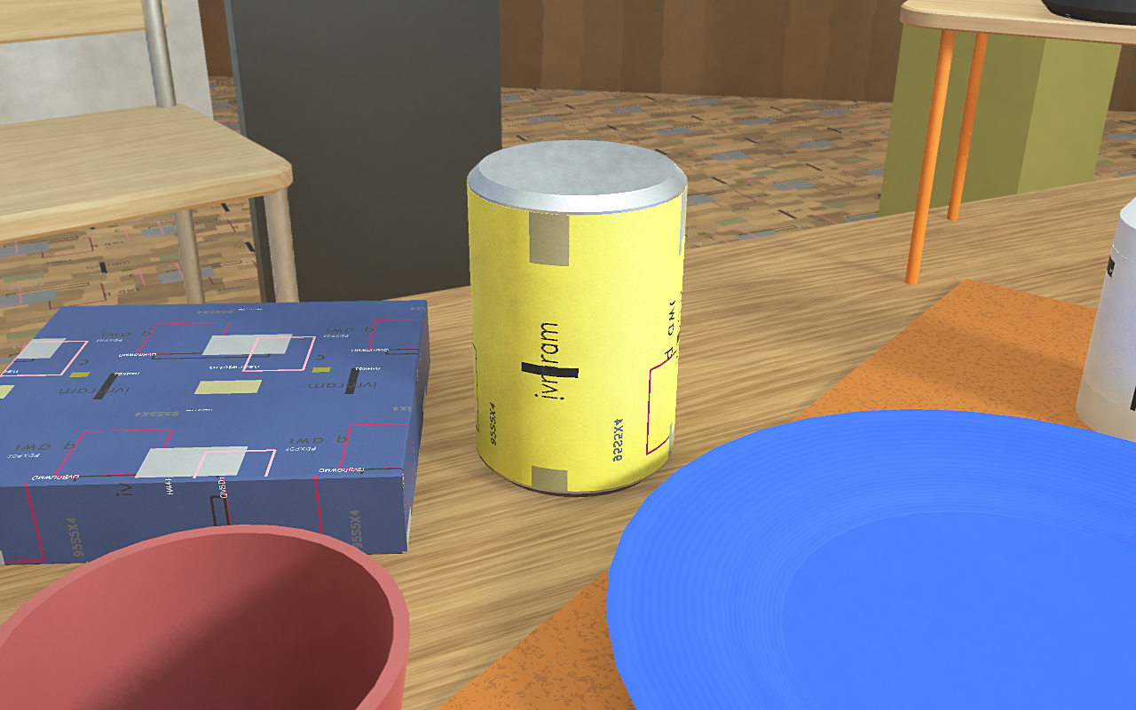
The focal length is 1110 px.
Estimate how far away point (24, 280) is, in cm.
222.4
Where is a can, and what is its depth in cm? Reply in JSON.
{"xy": [576, 312], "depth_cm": 35.6}
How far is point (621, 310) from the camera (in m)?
0.359
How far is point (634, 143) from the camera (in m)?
3.195
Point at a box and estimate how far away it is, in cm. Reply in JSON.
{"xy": [212, 424], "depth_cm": 37.5}
